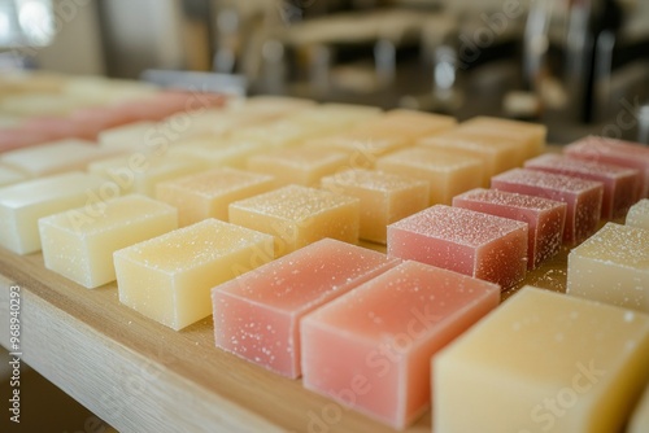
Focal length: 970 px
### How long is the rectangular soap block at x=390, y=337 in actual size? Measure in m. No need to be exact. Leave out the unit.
0.08

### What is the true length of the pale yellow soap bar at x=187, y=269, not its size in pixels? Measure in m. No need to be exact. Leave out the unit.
0.08

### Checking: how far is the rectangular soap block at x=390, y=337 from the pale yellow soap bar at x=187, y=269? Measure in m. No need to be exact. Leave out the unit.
0.13

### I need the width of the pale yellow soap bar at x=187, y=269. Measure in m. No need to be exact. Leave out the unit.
0.05

